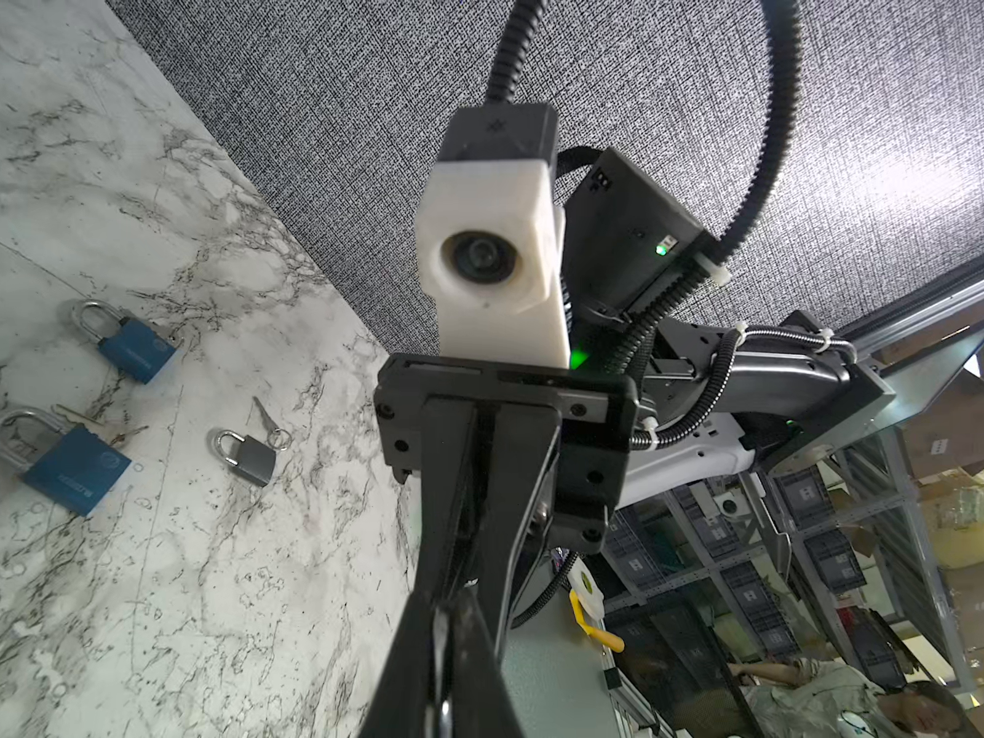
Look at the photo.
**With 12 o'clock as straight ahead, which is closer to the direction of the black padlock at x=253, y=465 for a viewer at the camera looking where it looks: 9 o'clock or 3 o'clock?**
9 o'clock

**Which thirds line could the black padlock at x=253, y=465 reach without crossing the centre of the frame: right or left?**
left

